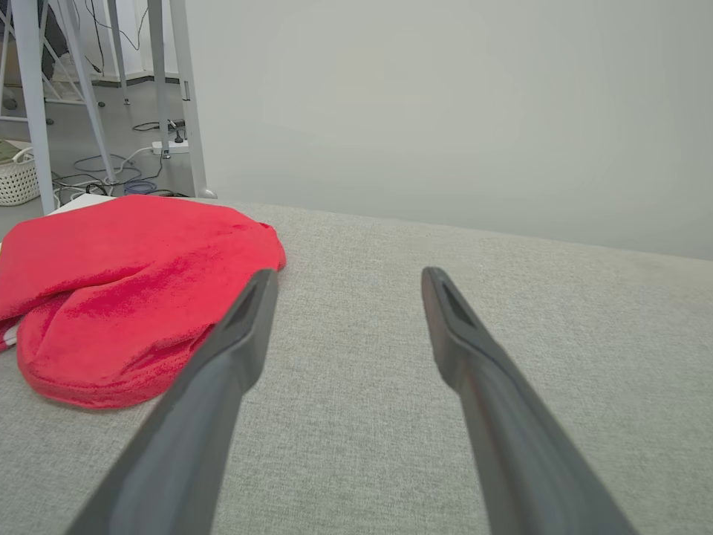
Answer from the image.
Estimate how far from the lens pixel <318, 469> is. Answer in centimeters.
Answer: 20.7 cm.
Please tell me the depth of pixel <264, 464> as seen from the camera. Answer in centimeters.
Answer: Estimated at 20.5 cm.
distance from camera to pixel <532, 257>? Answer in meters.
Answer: Roughly 0.423 m.
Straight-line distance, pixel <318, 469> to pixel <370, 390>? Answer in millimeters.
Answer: Somewhere around 61 mm.
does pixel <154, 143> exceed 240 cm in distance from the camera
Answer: no
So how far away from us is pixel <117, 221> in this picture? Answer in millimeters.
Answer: That's 294 mm.
